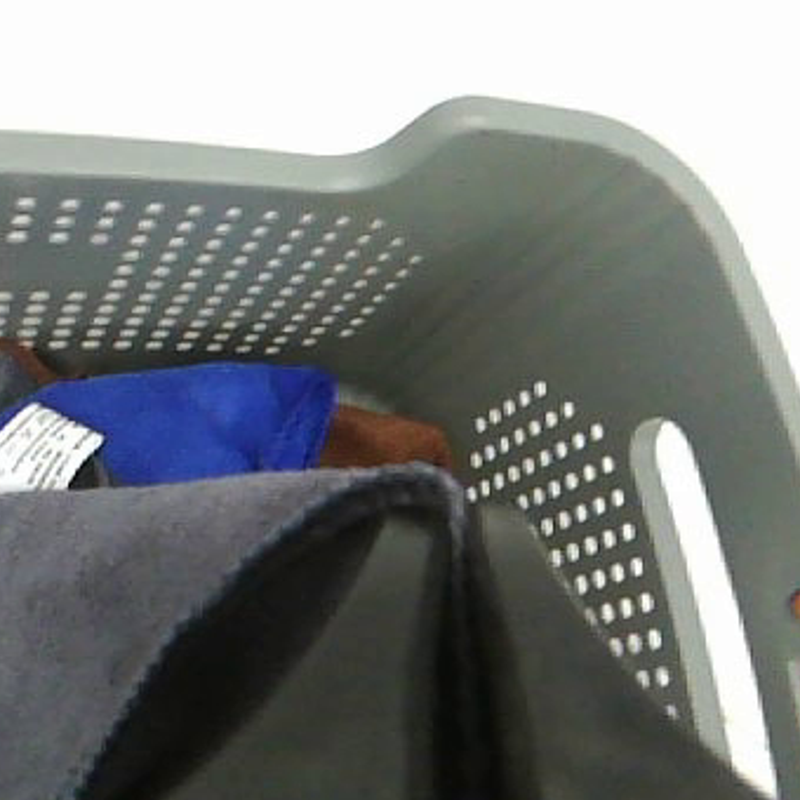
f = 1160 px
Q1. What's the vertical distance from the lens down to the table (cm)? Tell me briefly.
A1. The camera is at 41.1 cm.

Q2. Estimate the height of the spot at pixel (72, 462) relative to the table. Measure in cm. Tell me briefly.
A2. It's 8.6 cm up.

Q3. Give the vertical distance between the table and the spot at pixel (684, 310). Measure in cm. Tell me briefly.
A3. It's 17.2 cm up.

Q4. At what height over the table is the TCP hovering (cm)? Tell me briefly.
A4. The tips are 29.9 cm up.

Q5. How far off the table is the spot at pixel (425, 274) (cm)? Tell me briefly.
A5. It's 11.0 cm up.

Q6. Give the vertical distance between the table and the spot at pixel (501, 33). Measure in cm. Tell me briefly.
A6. Its height is 0.0 cm.

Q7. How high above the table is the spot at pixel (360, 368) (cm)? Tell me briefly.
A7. It's 3.4 cm up.

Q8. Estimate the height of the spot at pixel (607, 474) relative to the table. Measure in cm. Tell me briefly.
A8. Its height is 11.6 cm.

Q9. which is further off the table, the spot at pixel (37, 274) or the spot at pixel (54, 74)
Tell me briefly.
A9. It's the spot at pixel (37, 274).

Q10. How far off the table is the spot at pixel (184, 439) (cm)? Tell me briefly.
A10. It's 8.0 cm up.

